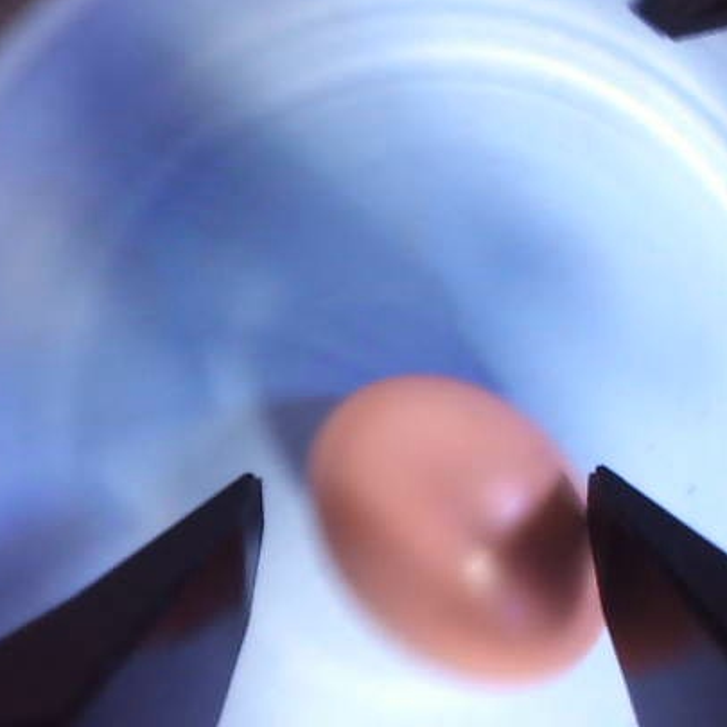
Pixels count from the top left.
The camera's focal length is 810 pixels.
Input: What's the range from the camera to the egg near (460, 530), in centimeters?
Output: 12.0
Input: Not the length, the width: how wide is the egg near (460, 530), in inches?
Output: 1.5
